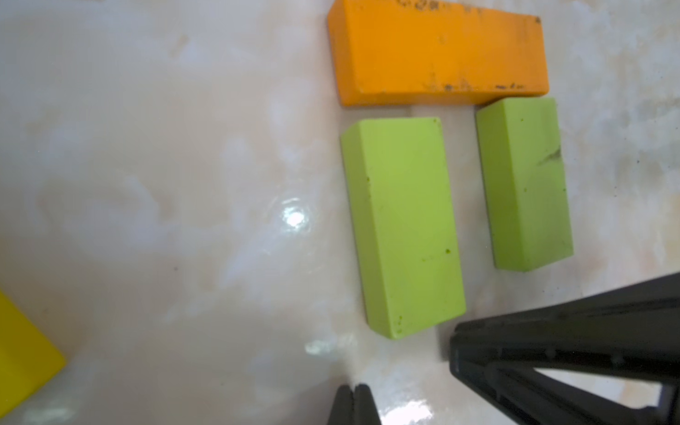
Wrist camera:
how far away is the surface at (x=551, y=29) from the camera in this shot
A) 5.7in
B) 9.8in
A
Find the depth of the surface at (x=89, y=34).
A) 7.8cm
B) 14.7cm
A
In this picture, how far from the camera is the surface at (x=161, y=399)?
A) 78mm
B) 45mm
A
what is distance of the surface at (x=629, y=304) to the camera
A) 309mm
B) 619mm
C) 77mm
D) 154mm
C
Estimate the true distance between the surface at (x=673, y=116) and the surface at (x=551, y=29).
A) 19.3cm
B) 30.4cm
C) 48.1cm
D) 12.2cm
D
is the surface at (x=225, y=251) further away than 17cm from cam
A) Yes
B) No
B
